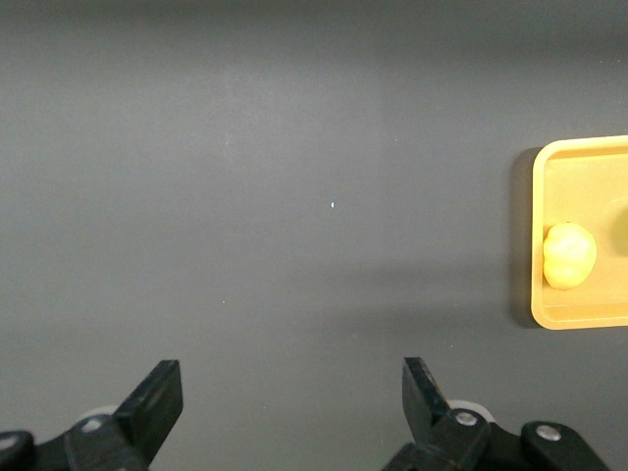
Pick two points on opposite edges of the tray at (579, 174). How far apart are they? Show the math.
Real size ≈ 26.0 cm
Edge pixels: (579, 139), (579, 327)
Size in pixels = 327 - 139 = 188 px
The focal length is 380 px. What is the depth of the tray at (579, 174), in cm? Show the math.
Distance from the camera = focal length · real size / size in pixels = 380 · 26.0 / 188 = 52.6 cm
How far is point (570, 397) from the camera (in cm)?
58.4
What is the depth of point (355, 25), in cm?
50.7
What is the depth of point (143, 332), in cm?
58.7
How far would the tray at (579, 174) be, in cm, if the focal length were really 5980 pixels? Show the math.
Distance from the camera = focal length · real size / size in pixels = 5980 · 26.0 / 188 = 827.0 cm
